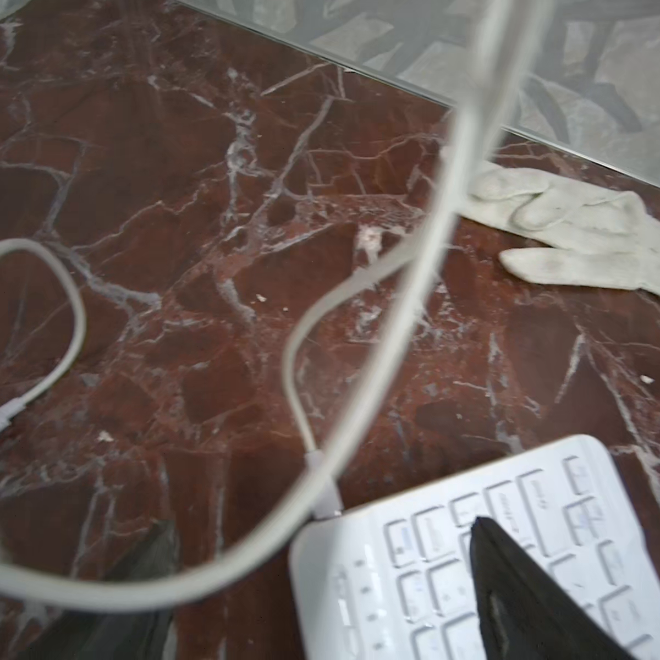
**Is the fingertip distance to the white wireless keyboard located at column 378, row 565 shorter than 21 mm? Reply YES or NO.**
NO

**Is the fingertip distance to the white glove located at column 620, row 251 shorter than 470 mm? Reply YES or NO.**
YES

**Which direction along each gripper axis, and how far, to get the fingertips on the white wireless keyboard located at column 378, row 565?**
right by 20 mm; down by 43 mm; forward by 21 mm

